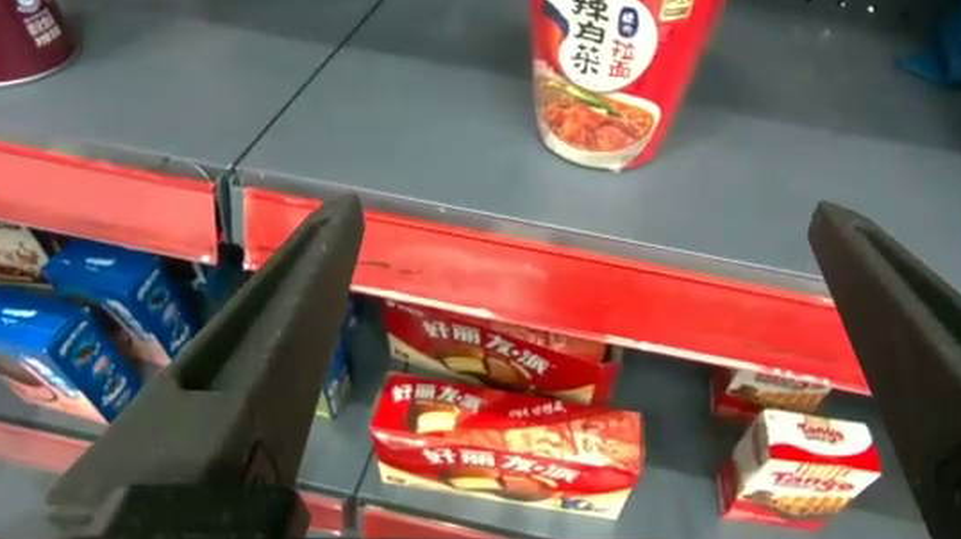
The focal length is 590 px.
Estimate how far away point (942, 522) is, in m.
0.082
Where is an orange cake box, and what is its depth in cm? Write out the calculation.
Location: (534, 450)
Endpoints: (371, 424), (641, 468)
Apparent size = sqrt((641 - 371)^2 + (468 - 424)^2) = 274 px
Real size ≈ 25.3 cm
Distance = focal length * real size / apparent size = 590 * 25.3 / 274 = 54.5 cm
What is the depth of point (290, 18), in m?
0.372
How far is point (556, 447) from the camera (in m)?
0.540
